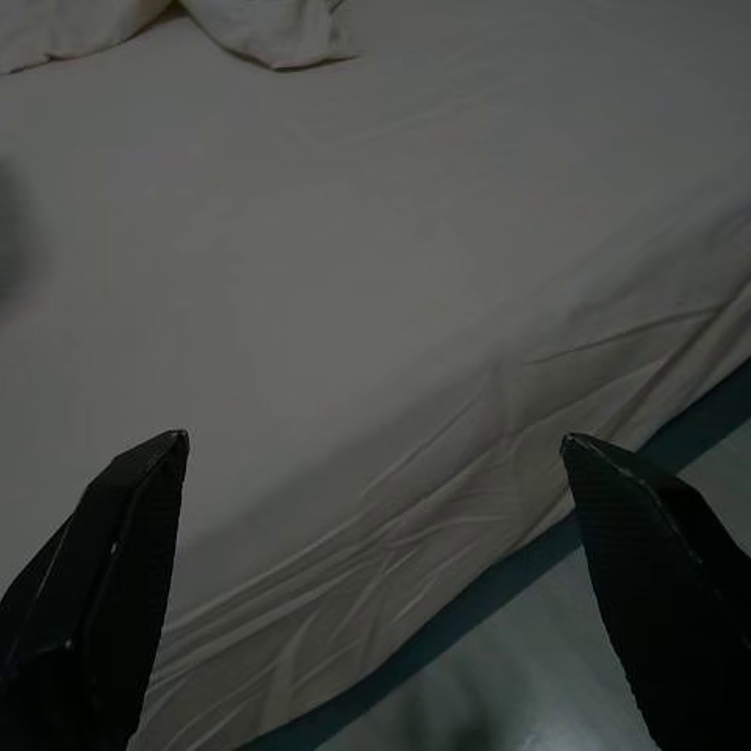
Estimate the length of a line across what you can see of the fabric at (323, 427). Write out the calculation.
True span ≈ 50.5 cm
Edge pixels: (323, 66), (323, 700)
Apparent span = 700 - 66 = 634 px
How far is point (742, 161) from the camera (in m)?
0.386
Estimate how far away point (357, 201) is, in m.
0.428
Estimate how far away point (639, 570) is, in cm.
8.6
